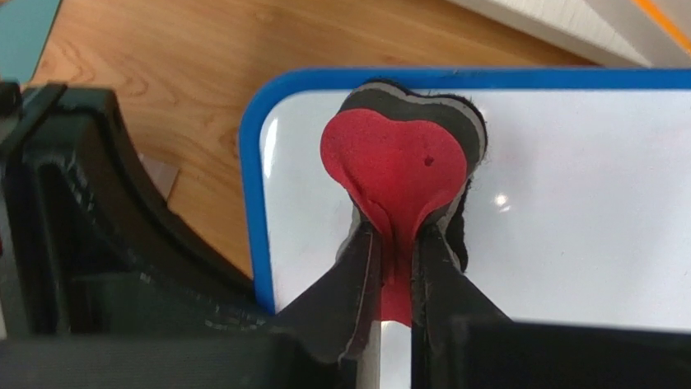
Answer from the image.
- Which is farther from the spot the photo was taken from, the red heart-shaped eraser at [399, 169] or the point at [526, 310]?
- I'd go with the point at [526, 310].
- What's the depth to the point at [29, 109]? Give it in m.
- Around 0.133 metres.
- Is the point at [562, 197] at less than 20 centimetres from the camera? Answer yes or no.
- yes
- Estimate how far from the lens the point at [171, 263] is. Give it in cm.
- That's 15.0 centimetres.
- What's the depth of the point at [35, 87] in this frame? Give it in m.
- I'd estimate 0.158 metres.
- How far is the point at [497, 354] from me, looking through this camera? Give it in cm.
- Somewhere near 3.3 centimetres.
